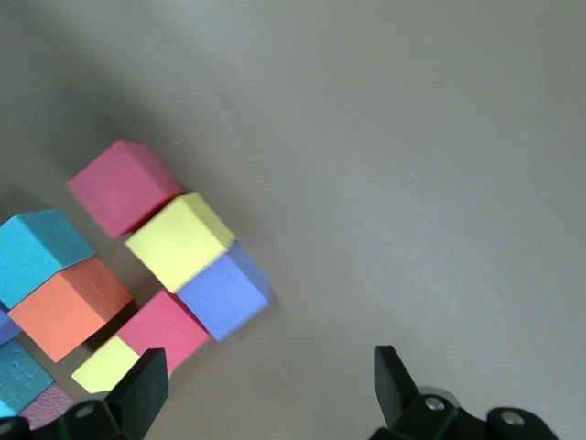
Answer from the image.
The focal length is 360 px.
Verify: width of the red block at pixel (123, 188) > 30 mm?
Yes.
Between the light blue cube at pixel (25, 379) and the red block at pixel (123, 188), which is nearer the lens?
The red block is closer to the camera.
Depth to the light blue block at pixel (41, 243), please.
29.8 cm or so.
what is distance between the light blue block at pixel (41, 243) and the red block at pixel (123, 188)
approx 8.6 cm
